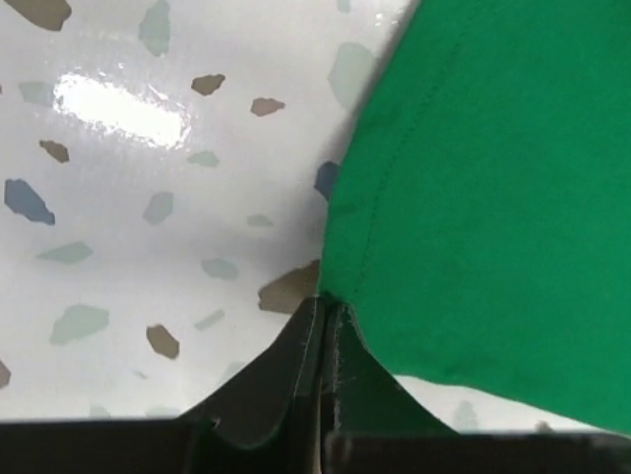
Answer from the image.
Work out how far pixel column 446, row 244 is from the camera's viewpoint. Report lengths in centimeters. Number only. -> 17.2
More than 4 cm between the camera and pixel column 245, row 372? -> yes
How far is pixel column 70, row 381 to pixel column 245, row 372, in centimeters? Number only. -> 11.3
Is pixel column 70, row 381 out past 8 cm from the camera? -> yes
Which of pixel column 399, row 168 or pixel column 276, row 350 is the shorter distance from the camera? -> pixel column 276, row 350
